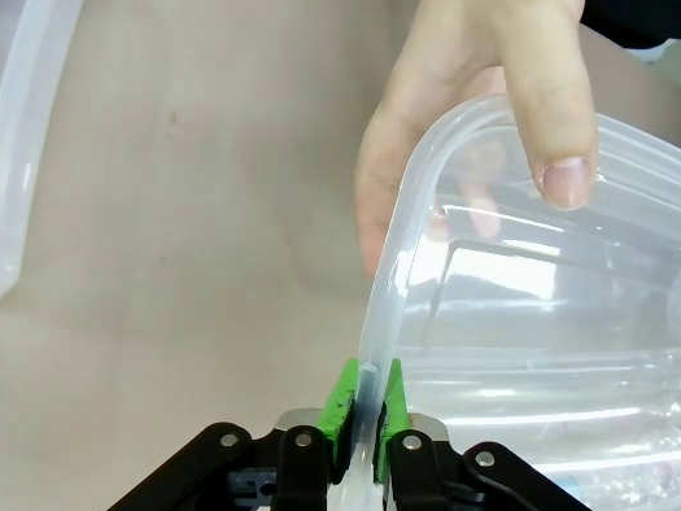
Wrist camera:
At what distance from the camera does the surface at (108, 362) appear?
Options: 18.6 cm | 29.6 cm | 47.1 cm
29.6 cm
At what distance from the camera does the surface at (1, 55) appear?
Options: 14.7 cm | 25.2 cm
25.2 cm
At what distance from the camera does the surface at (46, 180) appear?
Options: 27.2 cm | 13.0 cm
27.2 cm
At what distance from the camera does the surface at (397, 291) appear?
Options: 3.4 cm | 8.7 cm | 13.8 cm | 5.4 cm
13.8 cm
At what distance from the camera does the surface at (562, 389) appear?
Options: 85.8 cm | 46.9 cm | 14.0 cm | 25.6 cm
25.6 cm
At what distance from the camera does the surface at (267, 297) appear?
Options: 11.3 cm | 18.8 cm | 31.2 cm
31.2 cm
